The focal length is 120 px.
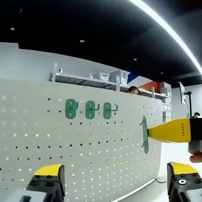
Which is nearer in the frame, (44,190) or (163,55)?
(44,190)

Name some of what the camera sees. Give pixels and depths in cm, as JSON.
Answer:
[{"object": "white pegboard", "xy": [44, 135], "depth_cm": 23.1}]

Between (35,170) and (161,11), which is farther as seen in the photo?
(161,11)

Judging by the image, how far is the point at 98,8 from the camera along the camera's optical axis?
65.69 inches

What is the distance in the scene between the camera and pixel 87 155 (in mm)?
277

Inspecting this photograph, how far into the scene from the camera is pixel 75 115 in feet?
0.898

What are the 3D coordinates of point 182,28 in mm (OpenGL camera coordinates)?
(1776, 1702, -1903)

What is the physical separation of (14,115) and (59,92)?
0.112m

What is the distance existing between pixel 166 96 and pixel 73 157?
478.2 cm

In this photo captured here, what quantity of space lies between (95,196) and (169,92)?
5.199m

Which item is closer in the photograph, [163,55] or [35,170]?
[35,170]

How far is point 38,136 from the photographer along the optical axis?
0.734 ft

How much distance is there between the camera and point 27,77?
7.531ft

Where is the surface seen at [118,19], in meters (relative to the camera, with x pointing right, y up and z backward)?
(0.286, 1.584, -1.942)

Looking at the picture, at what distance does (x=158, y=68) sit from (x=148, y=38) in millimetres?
1593

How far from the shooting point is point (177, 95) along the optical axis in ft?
15.339

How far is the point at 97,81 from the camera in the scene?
2676 mm

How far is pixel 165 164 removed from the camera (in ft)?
1.877
